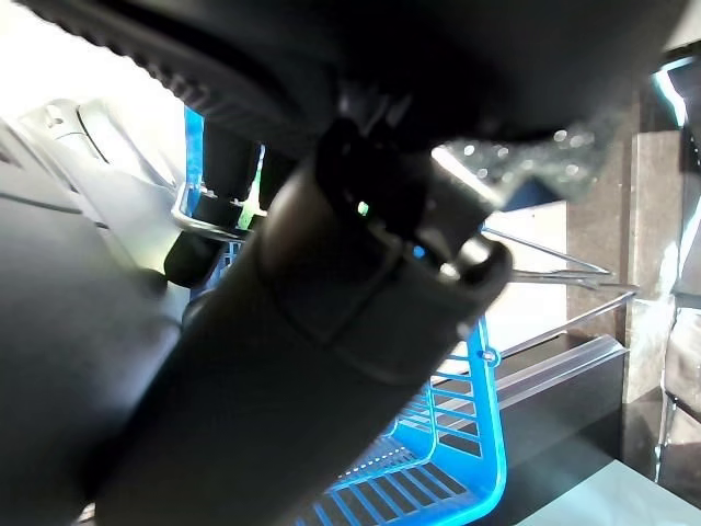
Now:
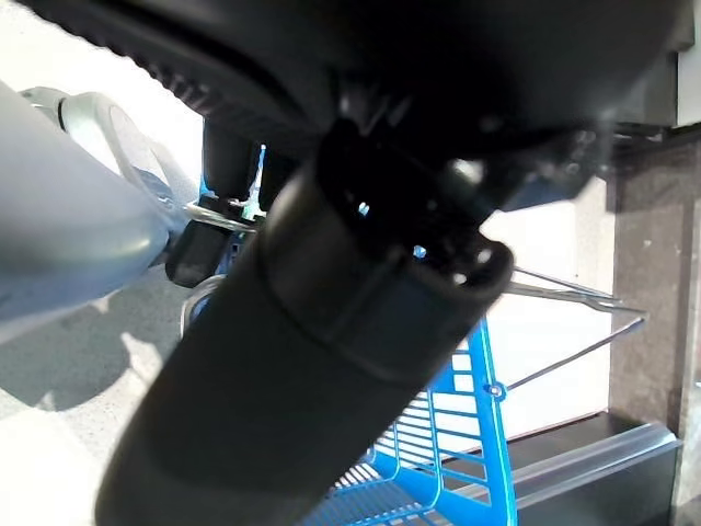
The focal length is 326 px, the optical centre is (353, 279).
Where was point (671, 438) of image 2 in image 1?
[619, 347]
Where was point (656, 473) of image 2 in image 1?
[608, 376]
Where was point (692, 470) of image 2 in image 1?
[639, 373]
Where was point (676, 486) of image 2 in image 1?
[625, 386]
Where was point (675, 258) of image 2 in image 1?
[617, 191]
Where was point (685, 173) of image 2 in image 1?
[626, 111]
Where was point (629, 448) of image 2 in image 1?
[584, 357]
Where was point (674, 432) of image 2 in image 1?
[621, 342]
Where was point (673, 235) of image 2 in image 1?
[615, 171]
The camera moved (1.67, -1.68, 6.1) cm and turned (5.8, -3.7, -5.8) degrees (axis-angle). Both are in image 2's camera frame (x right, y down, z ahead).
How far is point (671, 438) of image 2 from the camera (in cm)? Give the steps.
Match in image 1: (619, 347)
Lens distortion: too large to triangulate
Estimated depth ≈ 56.9 cm
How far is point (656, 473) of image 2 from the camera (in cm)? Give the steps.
Match in image 1: (608, 376)
Lens distortion: too large to triangulate
Estimated depth ≈ 55.1 cm
